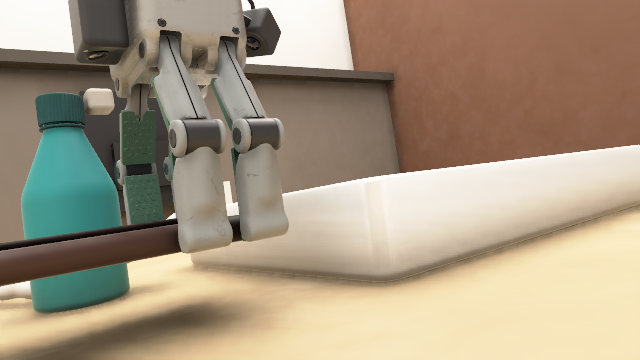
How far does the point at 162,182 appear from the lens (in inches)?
47.16

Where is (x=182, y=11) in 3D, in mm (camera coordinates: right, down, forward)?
(-67, -82, 219)

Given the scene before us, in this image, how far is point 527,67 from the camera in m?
1.362

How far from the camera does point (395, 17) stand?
1.769 metres

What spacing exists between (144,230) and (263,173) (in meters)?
0.058

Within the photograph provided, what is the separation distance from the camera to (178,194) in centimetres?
19.7

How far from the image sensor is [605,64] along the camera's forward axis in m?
1.191

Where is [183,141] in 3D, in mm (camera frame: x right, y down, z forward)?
(-57, -16, 189)

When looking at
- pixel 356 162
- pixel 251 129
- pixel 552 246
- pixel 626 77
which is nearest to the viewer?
pixel 251 129

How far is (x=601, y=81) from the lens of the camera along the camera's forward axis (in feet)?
3.946

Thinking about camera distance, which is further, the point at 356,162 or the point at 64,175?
the point at 356,162

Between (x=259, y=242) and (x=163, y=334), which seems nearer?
(x=163, y=334)

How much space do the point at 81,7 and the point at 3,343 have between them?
18.2 centimetres

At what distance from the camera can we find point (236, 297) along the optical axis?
10.94 inches

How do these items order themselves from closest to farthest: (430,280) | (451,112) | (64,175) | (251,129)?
(251,129) → (430,280) → (64,175) → (451,112)

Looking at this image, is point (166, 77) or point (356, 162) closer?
point (166, 77)

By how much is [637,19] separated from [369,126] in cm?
89.3

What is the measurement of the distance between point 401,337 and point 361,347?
15mm

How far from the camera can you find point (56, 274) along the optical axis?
178 mm

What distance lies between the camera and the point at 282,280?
31.6 centimetres

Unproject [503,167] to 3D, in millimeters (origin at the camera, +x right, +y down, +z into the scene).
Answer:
(130, -9, 322)

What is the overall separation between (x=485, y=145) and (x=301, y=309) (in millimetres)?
1407

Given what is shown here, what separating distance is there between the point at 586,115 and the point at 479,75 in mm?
366
